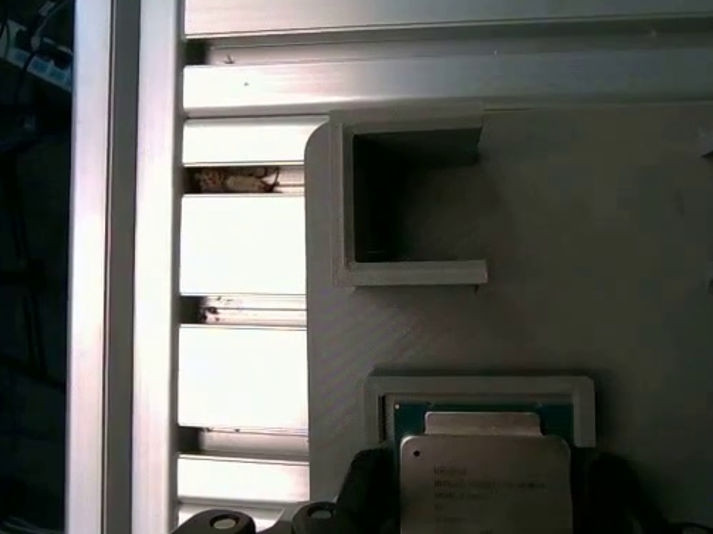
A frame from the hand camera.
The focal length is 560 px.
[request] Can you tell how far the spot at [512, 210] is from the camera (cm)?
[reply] The estimated depth of the spot at [512, 210] from the camera is 15.1cm.
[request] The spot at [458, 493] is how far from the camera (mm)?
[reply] The spot at [458, 493] sits 125mm from the camera.
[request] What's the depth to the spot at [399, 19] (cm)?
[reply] In camera coordinates, the spot at [399, 19] has a depth of 16.2cm.
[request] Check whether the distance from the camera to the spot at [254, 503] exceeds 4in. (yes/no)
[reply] yes
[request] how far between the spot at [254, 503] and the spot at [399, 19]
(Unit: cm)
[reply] The segment joining the spot at [254, 503] and the spot at [399, 19] has a length of 14.9cm.
